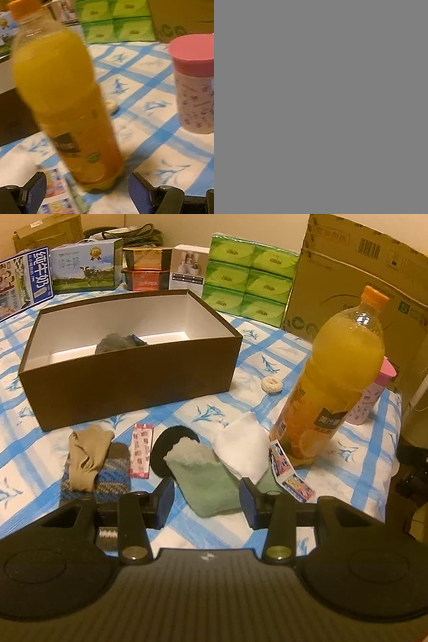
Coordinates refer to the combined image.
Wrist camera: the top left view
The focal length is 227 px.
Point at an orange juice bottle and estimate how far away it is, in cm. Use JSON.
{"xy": [64, 110], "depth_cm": 23.1}
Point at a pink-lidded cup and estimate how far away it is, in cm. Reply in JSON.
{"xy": [199, 86], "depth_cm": 28.4}
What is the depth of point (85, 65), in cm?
22.0
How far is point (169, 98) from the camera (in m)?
0.426
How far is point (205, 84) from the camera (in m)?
0.280
